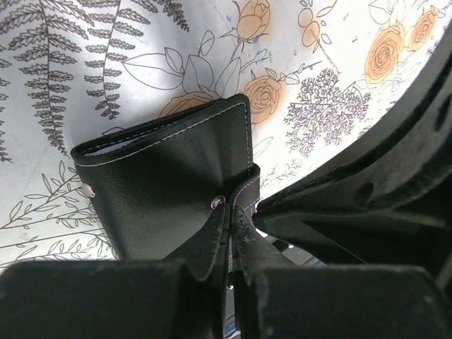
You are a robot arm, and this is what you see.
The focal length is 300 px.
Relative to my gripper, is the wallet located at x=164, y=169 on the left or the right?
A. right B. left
B
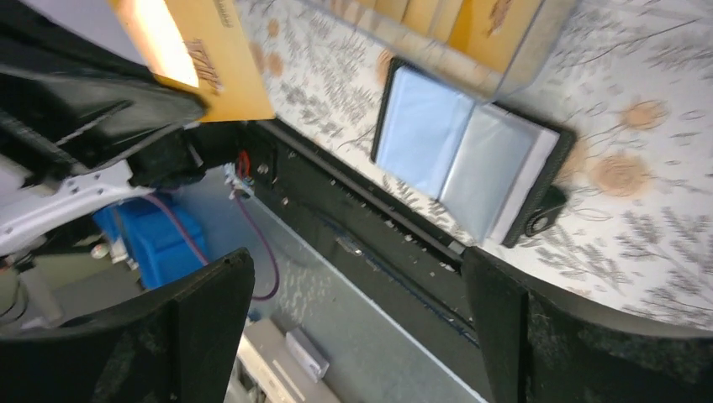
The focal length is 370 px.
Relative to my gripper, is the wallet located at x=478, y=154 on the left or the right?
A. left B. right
B
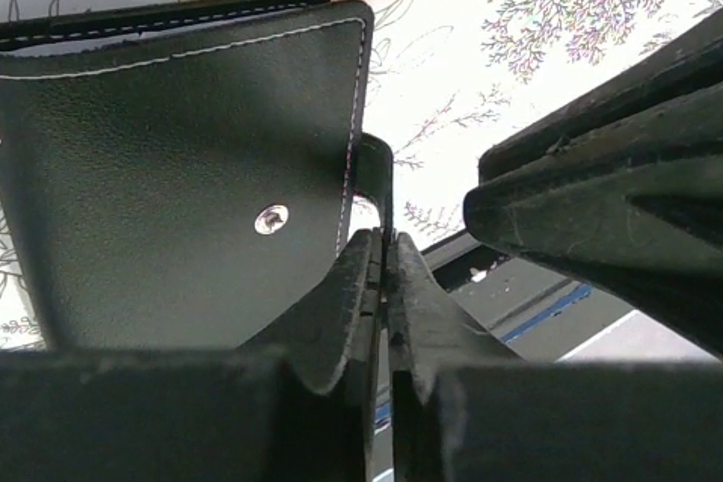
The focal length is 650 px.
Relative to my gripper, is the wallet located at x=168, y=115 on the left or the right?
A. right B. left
B
